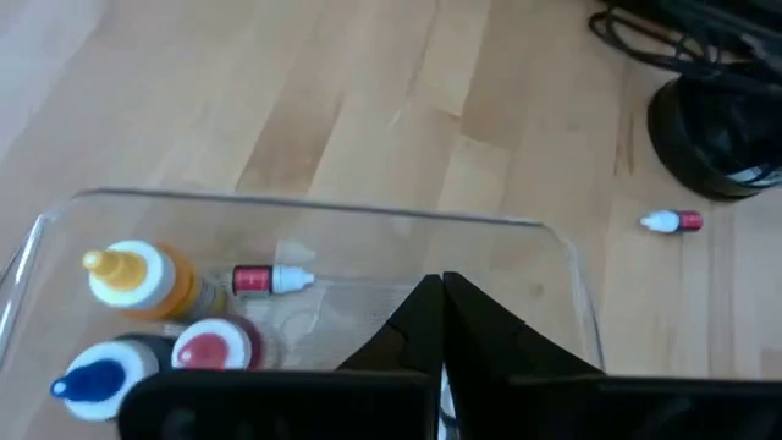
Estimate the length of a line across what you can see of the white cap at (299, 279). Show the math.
True size ≈ 2.6 cm
Opposite edges: (273, 279), (314, 279)
Apparent size = 314 − 273 = 41 px
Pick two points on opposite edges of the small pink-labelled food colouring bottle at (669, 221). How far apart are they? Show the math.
True size ≈ 4.9 cm
Opposite edges: (640, 221), (703, 221)
Apparent size = 703 − 640 = 63 px
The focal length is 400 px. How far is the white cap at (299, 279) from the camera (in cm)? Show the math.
Depth = focal length × true size / apparent size = 400 × 2.6 / 41 = 25.4 cm
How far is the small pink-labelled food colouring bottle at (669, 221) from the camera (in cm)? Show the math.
Depth = focal length × true size / apparent size = 400 × 4.9 / 63 = 31.1 cm
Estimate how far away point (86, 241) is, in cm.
24.9
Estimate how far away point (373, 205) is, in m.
0.294
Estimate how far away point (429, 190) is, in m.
0.306
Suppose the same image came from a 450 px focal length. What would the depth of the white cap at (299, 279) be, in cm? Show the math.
Depth = focal length × true size / apparent size = 450 × 2.6 / 41 = 28.5 cm
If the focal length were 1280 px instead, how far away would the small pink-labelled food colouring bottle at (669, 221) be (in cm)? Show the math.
Depth = focal length × true size / apparent size = 1280 × 4.9 / 63 = 99.6 cm
